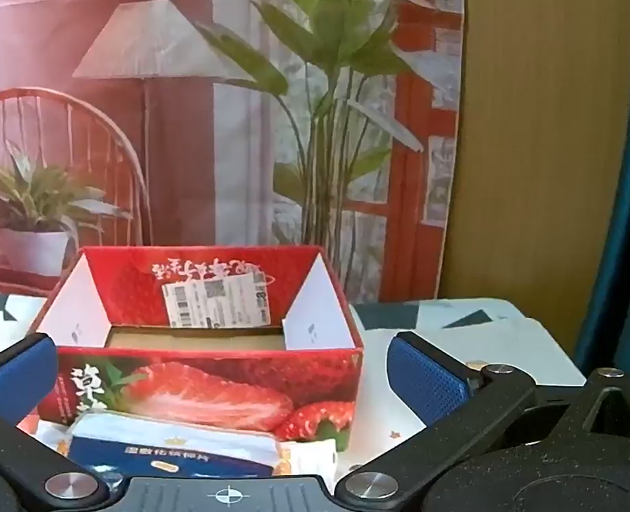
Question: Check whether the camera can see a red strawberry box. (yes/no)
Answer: Yes

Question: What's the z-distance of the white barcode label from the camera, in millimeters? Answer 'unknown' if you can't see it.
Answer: 647 mm

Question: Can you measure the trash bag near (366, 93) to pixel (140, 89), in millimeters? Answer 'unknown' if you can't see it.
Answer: unknown

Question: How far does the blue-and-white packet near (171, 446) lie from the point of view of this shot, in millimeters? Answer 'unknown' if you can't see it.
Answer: 361 mm

